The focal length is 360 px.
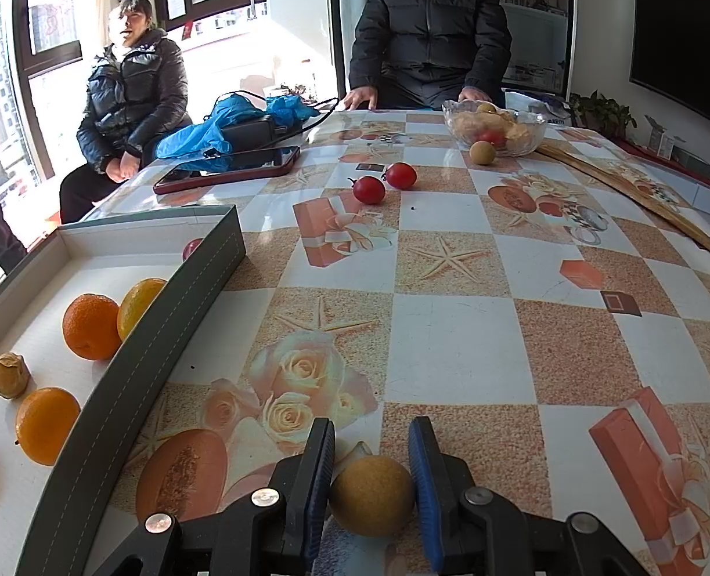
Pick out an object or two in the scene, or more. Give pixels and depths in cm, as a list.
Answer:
- firm round fruit [371, 503]: 8.7 cm
- tray [158, 346]: 14.0 cm

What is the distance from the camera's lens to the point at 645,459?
9.7cm

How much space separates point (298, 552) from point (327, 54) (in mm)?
1584

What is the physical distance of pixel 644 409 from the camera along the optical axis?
0.377 ft

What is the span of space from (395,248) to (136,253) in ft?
0.64

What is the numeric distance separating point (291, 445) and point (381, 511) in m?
0.05

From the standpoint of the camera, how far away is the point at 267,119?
0.41 meters

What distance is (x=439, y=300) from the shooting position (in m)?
0.18

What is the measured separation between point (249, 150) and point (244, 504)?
1.360 feet

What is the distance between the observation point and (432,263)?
0.20m

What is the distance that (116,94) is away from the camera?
37.60 inches

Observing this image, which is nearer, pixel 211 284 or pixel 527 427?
pixel 527 427

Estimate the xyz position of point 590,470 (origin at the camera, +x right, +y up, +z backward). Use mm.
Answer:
(89, -65, -99)

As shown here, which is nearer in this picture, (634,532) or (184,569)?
(184,569)

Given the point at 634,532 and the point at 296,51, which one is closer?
the point at 634,532

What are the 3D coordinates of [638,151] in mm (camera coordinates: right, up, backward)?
(1627, 892, -1493)

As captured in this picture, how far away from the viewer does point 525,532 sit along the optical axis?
2.20 inches

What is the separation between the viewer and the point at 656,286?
7.11 inches
